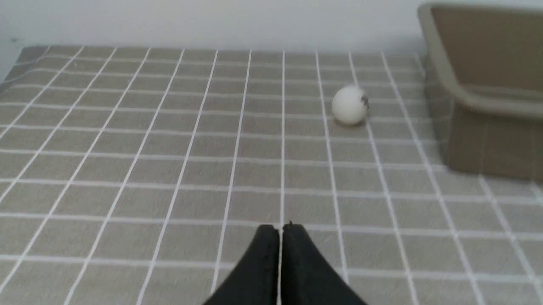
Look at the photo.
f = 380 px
Which sits closer to the camera, the point at (319, 67) or the point at (507, 173), in this frame?
A. the point at (507, 173)
B. the point at (319, 67)
A
Distance of the point at (522, 208) from the lens?
A. 22.0 centimeters
B. 35.9 centimeters
B
Camera distance of the point at (499, 153)?
A. 21.2 centimeters
B. 35.7 centimeters
C. 12.6 centimeters
D. 60.0 centimeters
B
I'm checking: the point at (355, 210) further than 10 centimeters from the camera?
A. No
B. Yes
B
Depth to the point at (530, 203), please.
A. 25.7 centimeters
B. 36.5 centimeters
B
